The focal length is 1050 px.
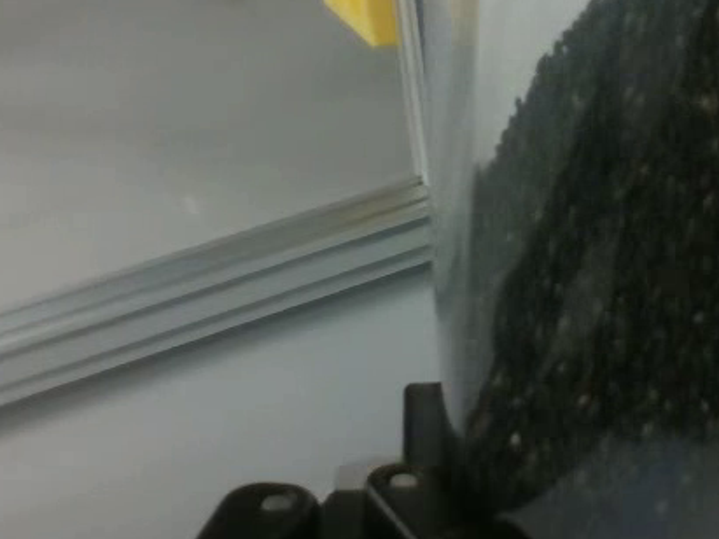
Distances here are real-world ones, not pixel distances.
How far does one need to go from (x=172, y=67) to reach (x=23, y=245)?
404 mm

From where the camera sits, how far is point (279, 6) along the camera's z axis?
1.532 metres

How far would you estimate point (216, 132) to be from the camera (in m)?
1.241

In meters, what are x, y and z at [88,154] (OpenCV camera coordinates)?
(-0.308, -0.131, 1.228)

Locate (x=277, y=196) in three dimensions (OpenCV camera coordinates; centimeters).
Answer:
(-8.6, -7.7, 111.6)

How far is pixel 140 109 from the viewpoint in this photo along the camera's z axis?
130.9 cm

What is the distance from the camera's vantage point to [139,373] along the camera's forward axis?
0.891 m

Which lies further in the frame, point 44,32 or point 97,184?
point 44,32

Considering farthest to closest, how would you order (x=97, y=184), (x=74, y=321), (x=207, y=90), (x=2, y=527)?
(x=207, y=90) > (x=97, y=184) > (x=74, y=321) > (x=2, y=527)

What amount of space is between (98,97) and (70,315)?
53.5 centimetres

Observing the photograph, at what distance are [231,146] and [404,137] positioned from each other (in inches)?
7.81

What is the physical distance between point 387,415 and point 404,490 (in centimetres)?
68.4

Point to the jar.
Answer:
(688, 172)

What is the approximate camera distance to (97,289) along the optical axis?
900 millimetres

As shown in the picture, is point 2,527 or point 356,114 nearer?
point 2,527

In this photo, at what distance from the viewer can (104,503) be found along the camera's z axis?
783mm

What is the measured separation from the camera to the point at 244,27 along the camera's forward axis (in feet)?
4.858

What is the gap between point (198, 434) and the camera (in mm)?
824
